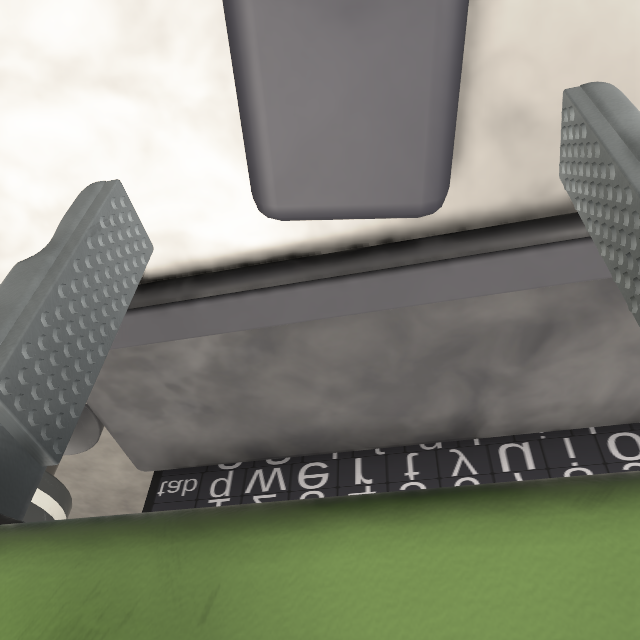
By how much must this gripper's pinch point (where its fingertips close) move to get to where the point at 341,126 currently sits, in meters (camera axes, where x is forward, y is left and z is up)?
(0.088, -0.005, 0.042)

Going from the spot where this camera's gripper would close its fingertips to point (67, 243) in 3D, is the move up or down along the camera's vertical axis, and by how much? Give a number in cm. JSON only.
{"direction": "down", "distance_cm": 1.8}

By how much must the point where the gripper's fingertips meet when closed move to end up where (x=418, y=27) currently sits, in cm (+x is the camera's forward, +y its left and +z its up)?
(6.2, -3.1, 6.8)

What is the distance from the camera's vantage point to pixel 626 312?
30.0 centimetres

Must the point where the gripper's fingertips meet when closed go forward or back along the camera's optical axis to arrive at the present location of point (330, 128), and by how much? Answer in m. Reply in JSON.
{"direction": "forward", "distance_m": 0.088}

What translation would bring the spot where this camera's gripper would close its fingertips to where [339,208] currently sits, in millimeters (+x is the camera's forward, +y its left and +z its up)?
(113, -5, 14)

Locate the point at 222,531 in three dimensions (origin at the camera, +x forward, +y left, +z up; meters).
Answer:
(0.050, 0.008, -0.018)

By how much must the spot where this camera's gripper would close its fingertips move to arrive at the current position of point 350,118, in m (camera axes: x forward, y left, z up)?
(0.085, -0.008, 0.044)

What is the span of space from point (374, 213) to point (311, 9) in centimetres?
8.7

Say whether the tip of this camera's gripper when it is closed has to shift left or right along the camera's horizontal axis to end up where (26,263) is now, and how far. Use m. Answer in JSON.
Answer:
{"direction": "left", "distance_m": 0.064}

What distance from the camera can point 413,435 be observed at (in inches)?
14.84

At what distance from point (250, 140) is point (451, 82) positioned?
0.270 feet

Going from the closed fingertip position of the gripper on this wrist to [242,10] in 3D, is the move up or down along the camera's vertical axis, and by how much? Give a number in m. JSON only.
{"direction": "up", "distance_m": 0.074}

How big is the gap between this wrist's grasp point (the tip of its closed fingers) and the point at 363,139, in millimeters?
99

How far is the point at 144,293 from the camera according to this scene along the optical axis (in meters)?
0.312

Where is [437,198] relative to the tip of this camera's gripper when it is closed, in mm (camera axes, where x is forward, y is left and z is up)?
(109, -47, 18)

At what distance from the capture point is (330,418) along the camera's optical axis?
36.9 centimetres

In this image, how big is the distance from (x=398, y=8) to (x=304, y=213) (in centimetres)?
9.0

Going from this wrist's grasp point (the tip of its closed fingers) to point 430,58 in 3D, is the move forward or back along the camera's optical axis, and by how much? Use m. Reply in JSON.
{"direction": "forward", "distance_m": 0.069}

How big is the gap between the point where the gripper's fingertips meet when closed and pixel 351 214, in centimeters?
11.7
